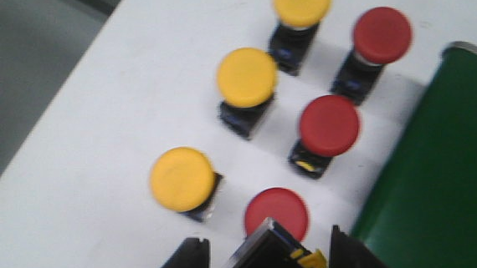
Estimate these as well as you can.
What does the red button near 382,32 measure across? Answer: 1.4 in.
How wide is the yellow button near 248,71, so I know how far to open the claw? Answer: 1.4 in.
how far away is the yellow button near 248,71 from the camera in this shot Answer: 10.1 in.
